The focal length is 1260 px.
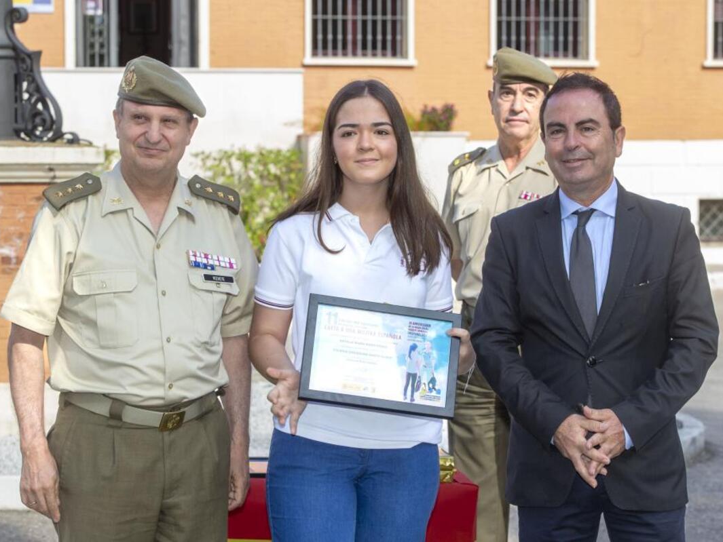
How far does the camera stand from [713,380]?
10.4 m

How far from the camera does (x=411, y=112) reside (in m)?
19.0

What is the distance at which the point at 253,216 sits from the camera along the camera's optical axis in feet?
53.7

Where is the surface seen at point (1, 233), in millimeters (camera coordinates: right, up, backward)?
(-2363, 245, -8260)

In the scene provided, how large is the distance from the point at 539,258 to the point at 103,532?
4.88 ft

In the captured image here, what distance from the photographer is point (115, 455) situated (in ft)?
11.9

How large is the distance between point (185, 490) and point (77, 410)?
39 cm

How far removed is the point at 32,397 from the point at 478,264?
2.17m

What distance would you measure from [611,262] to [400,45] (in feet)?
53.8

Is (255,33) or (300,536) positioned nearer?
(300,536)

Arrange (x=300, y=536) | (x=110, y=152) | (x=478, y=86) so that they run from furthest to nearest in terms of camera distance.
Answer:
(x=478, y=86)
(x=110, y=152)
(x=300, y=536)

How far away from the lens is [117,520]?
362 cm

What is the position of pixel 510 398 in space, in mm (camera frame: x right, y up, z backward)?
(429, -367, -3616)

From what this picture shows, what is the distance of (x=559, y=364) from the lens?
3.63m

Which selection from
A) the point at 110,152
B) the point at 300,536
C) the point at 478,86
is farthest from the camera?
the point at 478,86

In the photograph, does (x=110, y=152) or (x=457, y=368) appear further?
(x=110, y=152)

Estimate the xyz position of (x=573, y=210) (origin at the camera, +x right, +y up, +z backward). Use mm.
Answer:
(629, 179, -3728)

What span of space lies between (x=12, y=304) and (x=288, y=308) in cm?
80

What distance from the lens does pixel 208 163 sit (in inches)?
676

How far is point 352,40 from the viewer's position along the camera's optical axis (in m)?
19.5

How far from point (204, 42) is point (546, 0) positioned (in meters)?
5.51

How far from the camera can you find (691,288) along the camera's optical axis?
3.56 metres

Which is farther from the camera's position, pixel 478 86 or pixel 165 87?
pixel 478 86
